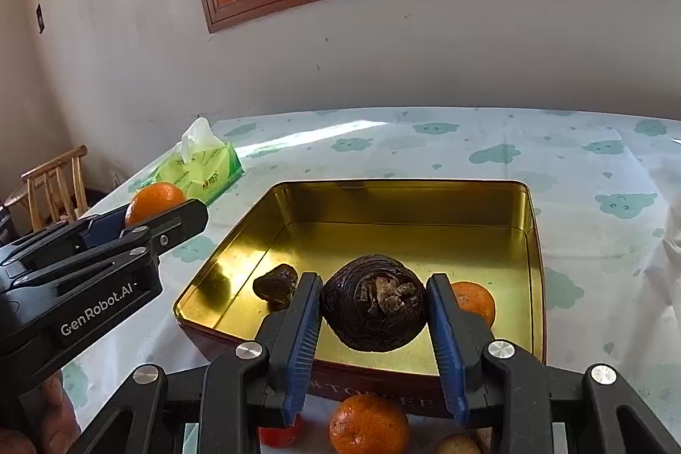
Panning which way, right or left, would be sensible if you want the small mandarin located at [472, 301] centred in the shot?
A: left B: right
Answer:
B
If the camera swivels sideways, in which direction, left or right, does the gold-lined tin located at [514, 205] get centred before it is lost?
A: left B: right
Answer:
B
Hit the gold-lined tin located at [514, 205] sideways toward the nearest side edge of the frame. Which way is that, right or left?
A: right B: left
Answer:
A
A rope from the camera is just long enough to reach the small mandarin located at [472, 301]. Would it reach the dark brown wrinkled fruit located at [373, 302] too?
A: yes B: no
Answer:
A
